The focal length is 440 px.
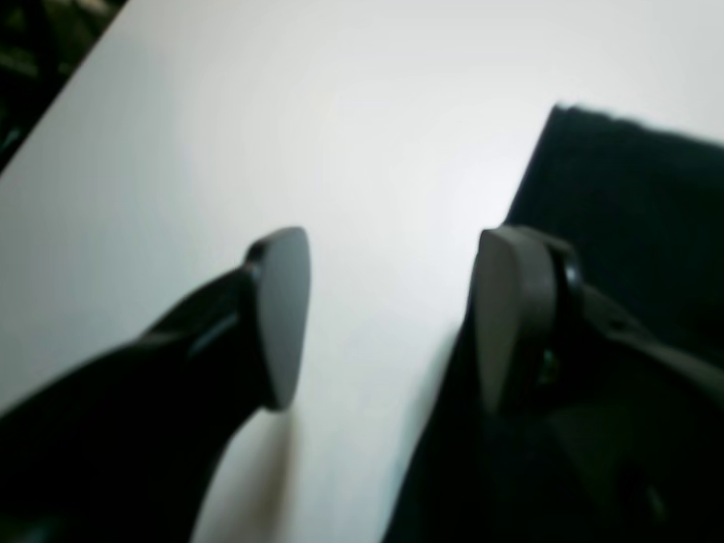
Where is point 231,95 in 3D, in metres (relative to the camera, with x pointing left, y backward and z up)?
(0.069, -0.241, 0.094)

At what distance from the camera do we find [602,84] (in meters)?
0.20

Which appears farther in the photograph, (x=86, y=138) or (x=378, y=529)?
(x=86, y=138)

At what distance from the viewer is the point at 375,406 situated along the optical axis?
166 millimetres

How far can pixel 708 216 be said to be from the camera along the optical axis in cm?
16.9

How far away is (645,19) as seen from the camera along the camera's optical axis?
20.7 centimetres

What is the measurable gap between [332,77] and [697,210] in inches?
7.19

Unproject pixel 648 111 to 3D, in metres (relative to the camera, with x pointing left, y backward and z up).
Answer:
(-0.129, -0.187, 0.072)

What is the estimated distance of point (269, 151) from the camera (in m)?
0.22

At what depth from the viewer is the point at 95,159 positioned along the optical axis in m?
0.24

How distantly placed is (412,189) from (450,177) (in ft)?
0.06

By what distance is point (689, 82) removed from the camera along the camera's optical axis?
189 millimetres

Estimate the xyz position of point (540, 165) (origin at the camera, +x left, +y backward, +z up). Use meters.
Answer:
(-0.080, -0.189, 0.047)

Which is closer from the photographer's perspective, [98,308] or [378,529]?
[378,529]

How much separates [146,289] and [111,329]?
23mm

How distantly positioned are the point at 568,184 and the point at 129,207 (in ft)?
0.69

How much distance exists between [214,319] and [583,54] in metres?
0.22

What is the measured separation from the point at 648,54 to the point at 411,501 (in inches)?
8.87

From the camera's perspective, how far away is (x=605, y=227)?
175mm

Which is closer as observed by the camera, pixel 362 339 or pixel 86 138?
pixel 362 339

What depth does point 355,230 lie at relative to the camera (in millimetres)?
195
